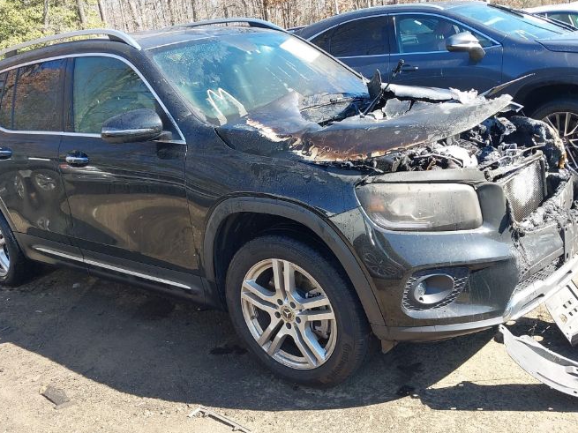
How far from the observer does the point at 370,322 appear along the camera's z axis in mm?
2830

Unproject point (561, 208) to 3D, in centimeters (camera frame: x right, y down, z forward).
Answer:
(145, -4, 320)

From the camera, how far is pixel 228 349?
12.2ft

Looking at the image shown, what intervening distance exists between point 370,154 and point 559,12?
940 centimetres

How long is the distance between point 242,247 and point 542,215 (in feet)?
5.03

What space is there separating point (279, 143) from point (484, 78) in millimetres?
4149

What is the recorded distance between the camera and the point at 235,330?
359cm

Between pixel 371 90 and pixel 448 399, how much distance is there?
1931 mm

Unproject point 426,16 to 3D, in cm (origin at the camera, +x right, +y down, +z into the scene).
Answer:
(157, -228, 676)

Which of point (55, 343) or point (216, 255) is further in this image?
point (55, 343)

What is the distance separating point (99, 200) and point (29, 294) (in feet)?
5.74

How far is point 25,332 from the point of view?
440 centimetres

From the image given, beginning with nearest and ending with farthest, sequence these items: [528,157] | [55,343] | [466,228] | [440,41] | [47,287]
[466,228], [528,157], [55,343], [47,287], [440,41]

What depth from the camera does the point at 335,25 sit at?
7333 mm

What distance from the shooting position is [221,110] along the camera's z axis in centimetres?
347

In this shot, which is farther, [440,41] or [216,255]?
[440,41]

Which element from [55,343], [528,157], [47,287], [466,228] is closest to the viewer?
[466,228]

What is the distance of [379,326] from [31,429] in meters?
1.94

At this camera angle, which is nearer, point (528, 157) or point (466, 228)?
point (466, 228)

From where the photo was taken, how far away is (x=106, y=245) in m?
3.94

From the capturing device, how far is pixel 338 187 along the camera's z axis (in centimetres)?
278

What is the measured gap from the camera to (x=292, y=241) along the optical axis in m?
2.96

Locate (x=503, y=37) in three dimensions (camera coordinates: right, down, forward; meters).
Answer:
(2.28, -1.90, 6.32)
